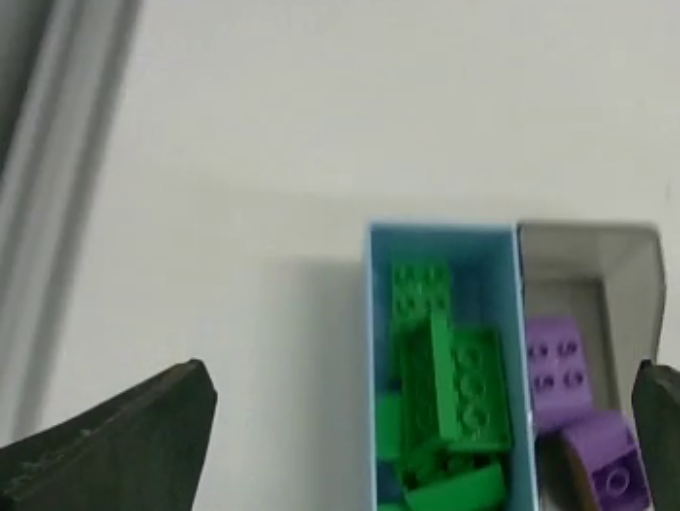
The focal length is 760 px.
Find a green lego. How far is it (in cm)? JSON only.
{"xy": [475, 490], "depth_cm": 35.7}
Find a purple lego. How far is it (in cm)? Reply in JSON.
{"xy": [560, 391], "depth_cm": 38.6}
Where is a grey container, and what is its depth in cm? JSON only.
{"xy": [595, 274], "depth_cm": 45.3}
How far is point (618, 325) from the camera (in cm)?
45.0
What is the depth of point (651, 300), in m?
0.404
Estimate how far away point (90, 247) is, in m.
0.405
